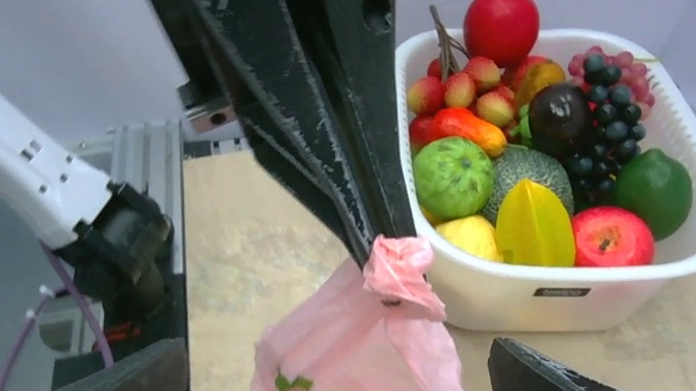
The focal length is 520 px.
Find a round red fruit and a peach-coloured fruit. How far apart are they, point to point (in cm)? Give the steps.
Round red fruit: pixel (500, 19), depth ≈ 52.9 cm
Peach-coloured fruit: pixel (427, 91), depth ≈ 52.7 cm
Offset in the image plane ≈ 10.7 cm
Depth offset = 52.9 - 52.7 = 0.2 cm
Straight-line distance = sqrt(offset in the image plane^2 + depth offset^2) = sqrt(10.7^2 + 0.2^2) = 10.7 cm
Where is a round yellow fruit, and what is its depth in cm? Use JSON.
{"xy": [469, 232], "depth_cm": 45.3}
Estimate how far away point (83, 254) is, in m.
0.432
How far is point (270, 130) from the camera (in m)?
0.167
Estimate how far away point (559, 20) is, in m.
0.709
